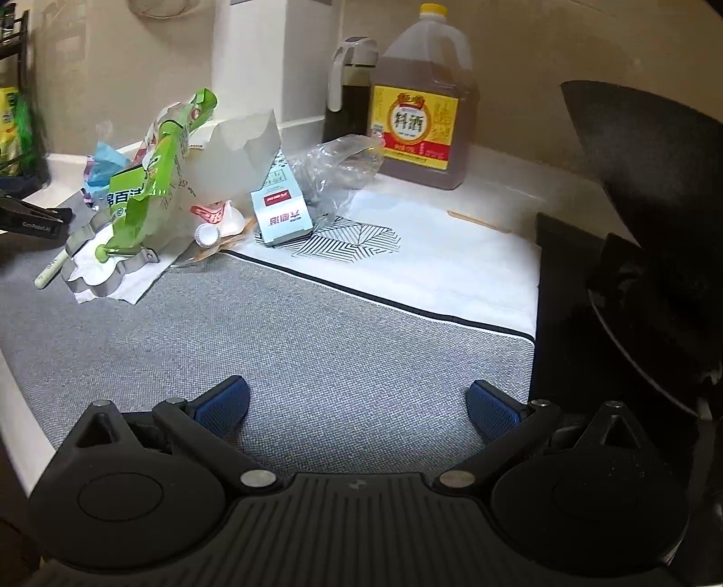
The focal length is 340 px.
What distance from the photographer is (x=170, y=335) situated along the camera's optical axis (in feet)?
0.52

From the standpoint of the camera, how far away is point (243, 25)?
35.9cm

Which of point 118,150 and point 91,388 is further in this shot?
point 118,150

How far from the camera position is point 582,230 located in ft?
1.22

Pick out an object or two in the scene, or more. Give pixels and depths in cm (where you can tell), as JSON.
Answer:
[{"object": "bottle cap", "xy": [207, 235], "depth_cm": 21.6}, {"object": "green bag", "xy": [154, 181]}, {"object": "dark bottle", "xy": [353, 95], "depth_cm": 41.1}, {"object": "black wok", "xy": [655, 203]}, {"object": "small blue box", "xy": [283, 210], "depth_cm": 23.6}, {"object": "torn white carton", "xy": [244, 149]}]

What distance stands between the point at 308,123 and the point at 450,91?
0.24 meters

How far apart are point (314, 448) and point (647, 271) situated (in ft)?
0.95

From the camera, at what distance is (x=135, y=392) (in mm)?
127

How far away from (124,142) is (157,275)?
0.32m

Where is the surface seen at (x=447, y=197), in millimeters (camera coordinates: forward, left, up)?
(408, -111, 137)

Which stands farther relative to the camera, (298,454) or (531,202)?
(531,202)

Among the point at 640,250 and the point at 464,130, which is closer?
the point at 640,250

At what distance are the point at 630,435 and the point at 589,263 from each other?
0.30 metres

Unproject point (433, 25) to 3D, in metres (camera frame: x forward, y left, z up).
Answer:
(0.316, -0.093, 0.356)

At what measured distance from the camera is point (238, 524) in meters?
0.04

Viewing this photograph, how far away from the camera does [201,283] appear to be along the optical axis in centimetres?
20.5

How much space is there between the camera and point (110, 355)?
5.58 inches

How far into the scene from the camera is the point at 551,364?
188mm
